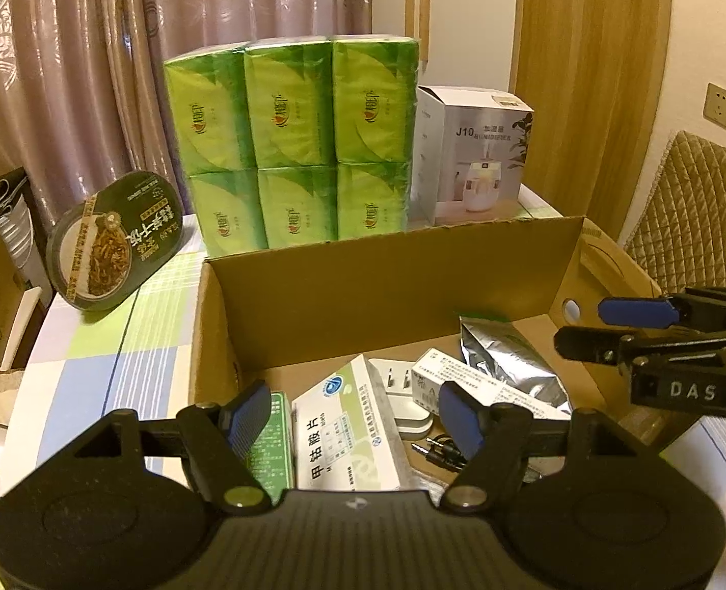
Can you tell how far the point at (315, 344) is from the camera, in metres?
roughly 0.325 m

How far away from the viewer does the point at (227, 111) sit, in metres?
roughly 0.323 m

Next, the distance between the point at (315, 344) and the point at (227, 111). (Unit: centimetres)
roughly 23.9 cm

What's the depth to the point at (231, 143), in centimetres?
roughly 34.8 cm

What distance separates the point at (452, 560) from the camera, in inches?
roughly 1.8 in

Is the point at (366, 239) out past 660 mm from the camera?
no

